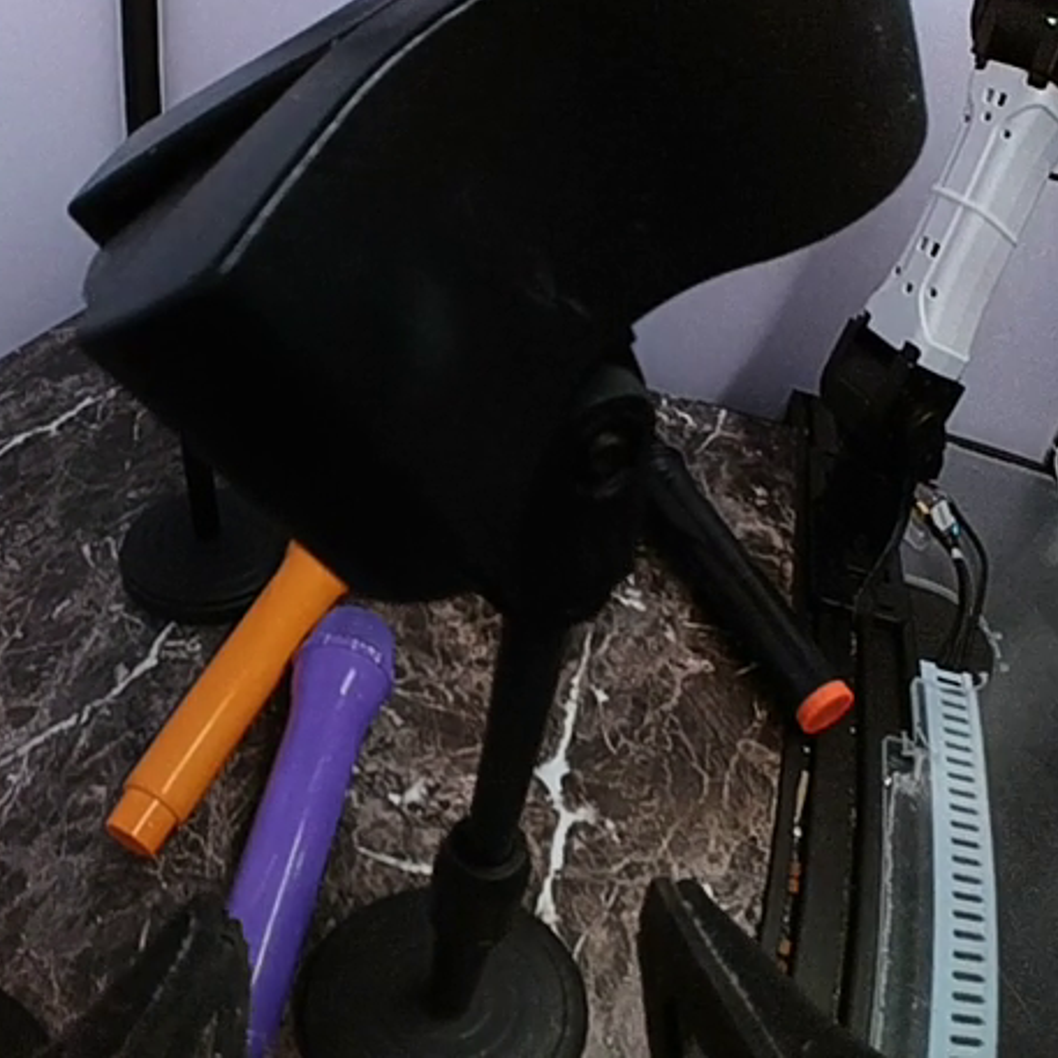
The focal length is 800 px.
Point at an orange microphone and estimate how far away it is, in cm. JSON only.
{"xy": [202, 732], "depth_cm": 33.9}
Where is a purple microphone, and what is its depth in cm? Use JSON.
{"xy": [346, 663], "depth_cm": 35.6}
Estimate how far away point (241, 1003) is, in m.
0.08
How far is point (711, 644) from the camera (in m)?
0.43
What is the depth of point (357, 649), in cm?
36.0
